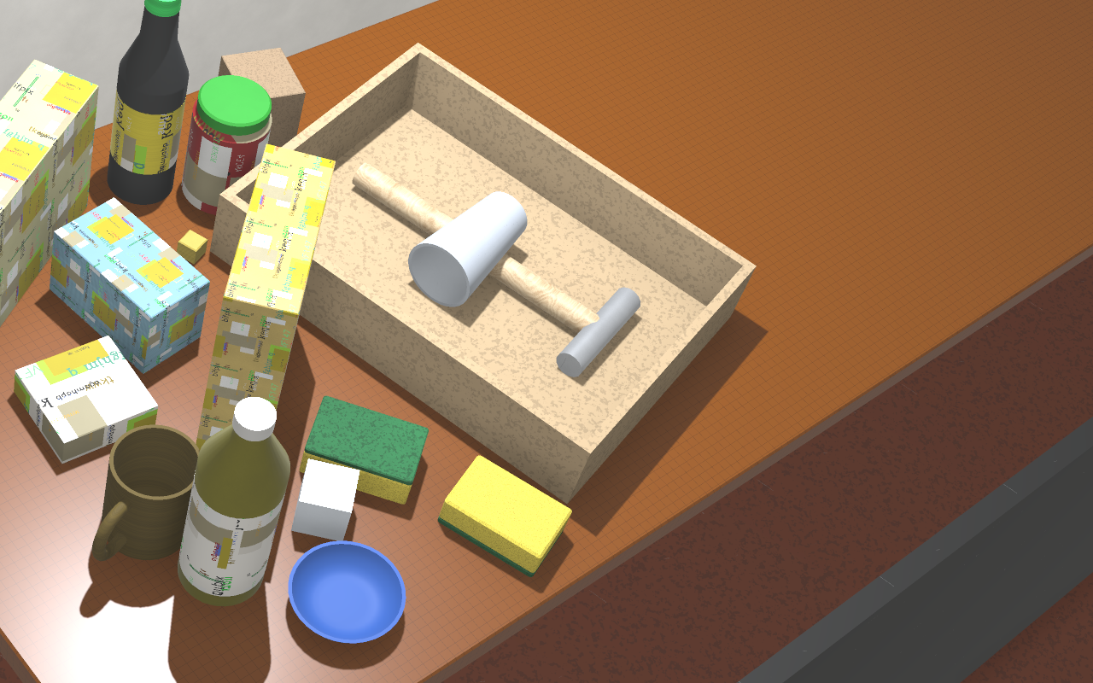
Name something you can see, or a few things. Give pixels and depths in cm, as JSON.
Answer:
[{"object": "sponge", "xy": [367, 446], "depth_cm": 153.6}, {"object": "cube", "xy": [191, 247], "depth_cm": 164.6}]

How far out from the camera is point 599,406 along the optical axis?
1.67 m

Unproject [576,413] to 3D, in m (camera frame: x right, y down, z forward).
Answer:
(0.027, 0.065, 1.658)

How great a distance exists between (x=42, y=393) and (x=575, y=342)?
0.47 meters

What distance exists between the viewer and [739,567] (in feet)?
7.75

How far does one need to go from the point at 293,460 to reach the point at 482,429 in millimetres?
167

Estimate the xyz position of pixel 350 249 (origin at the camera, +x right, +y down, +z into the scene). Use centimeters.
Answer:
(-18.2, -8.5, 171.4)

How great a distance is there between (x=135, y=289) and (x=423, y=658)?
38.6 centimetres

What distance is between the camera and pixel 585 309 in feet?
5.60

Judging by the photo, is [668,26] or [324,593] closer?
[324,593]

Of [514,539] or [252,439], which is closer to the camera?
[252,439]

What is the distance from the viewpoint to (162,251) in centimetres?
156.0

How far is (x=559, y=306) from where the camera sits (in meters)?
1.71

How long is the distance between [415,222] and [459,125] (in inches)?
5.55

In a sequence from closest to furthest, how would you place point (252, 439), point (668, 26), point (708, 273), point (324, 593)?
point (252, 439), point (324, 593), point (708, 273), point (668, 26)

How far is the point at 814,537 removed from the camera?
2425 millimetres

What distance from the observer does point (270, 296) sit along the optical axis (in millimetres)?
1380

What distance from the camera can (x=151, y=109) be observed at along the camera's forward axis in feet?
5.24
